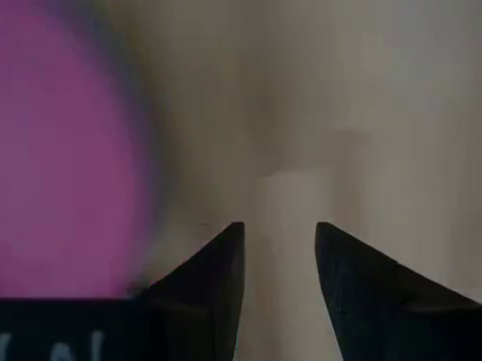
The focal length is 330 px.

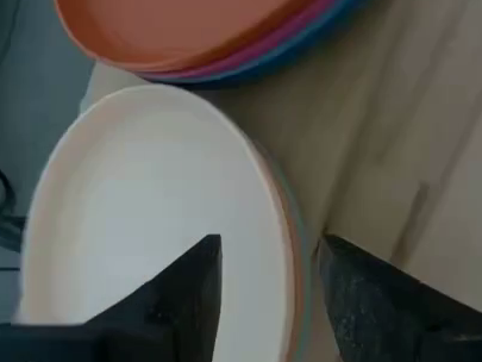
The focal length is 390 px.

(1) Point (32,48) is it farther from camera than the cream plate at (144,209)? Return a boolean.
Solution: true
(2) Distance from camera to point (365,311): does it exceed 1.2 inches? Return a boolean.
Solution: true
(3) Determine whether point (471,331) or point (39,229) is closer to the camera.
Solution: point (471,331)
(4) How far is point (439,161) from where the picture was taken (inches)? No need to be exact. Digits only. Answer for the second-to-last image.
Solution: 8
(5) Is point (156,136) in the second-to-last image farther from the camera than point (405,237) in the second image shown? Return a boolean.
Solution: true
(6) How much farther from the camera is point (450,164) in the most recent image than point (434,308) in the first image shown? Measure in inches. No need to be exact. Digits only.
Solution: 5
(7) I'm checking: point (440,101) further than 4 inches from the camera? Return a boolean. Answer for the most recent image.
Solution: true
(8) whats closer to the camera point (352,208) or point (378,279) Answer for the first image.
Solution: point (378,279)
